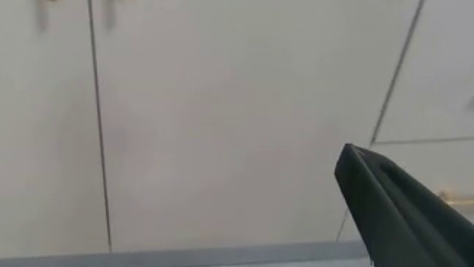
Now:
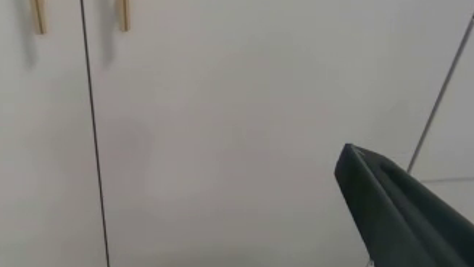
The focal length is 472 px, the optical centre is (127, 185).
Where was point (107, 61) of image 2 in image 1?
[109, 27]
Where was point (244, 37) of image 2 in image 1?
[227, 6]
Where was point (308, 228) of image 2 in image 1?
[287, 186]
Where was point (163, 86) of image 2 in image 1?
[157, 50]
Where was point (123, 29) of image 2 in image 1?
out of view
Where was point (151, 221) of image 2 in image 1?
[147, 177]
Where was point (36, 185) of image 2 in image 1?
[45, 141]
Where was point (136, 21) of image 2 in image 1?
out of view
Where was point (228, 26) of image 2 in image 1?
out of view
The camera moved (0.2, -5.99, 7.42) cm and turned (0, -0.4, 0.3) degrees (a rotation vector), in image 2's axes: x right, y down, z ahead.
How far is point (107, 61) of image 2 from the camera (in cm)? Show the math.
In image 1: (109, 27)
Lens distortion: small
With the camera's turn undone = (109, 27) rotated by (0, 0.4, -0.3) degrees = (111, 27)
Disparity in y = 27 - 61 = -34 px
Pixels from centre = 27 - 185 = -158 px
Depth = (focal length · move down - pixels from centre · move ahead) / disparity = (472 · (-5.99) - (-158) · 7.42) / (-34) = (-2827.28 - (-1172.36)) / (-34) = -1654.92 / (-34) = 48.7 cm
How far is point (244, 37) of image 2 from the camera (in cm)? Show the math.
In image 1: (227, 6)
Lens distortion: small
With the camera's turn undone = (227, 6) rotated by (0, 0.4, -0.3) degrees = (230, 5)
Disparity in y = 5 - 37 = -32 px
Pixels from centre = 5 - 185 = -180 px
Depth = (focal length · move down - pixels from centre · move ahead) / disparity = (472 · (-5.99) - (-180) · 7.42) / (-32) = (-2827.28 - (-1335.6)) / (-32) = -1491.68 / (-32) = 46.6 cm
